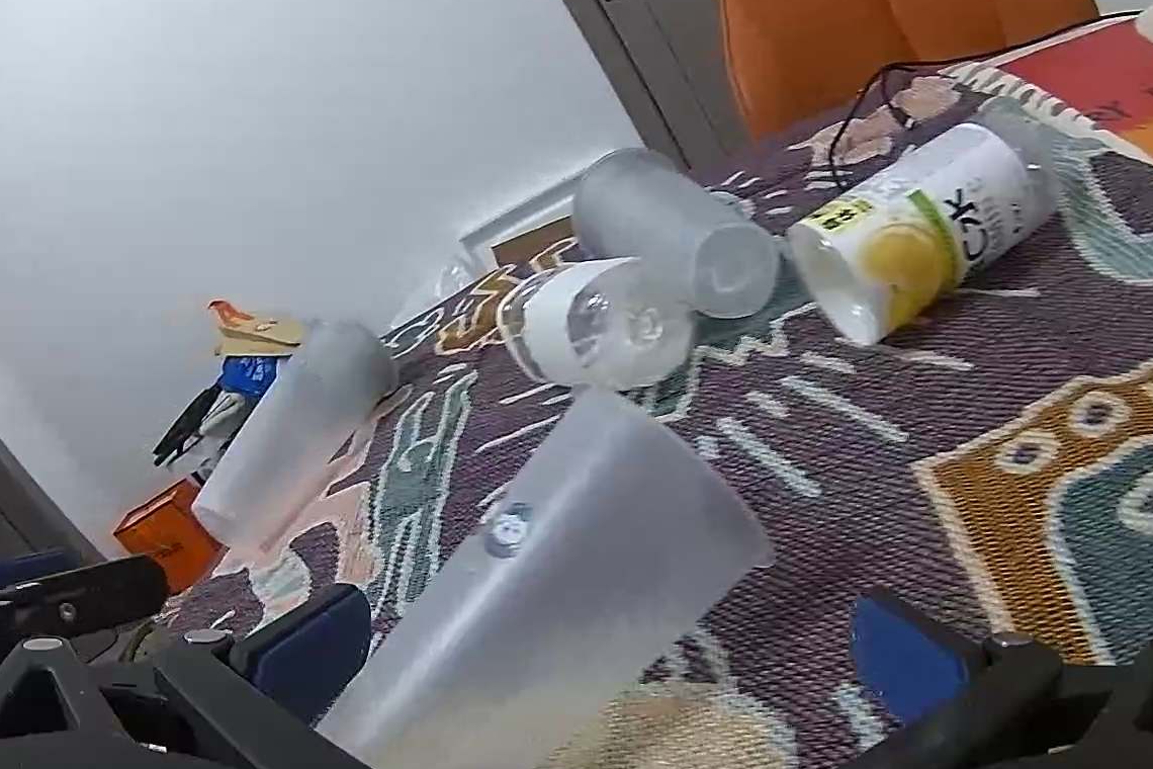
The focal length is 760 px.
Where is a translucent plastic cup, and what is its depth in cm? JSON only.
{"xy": [607, 548], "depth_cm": 21.6}
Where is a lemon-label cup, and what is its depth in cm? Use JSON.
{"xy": [882, 252], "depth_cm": 28.4}
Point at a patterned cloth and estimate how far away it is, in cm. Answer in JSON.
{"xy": [1135, 434], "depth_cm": 20.1}
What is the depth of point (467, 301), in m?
0.68
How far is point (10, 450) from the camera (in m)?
2.24
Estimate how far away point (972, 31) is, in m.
0.76
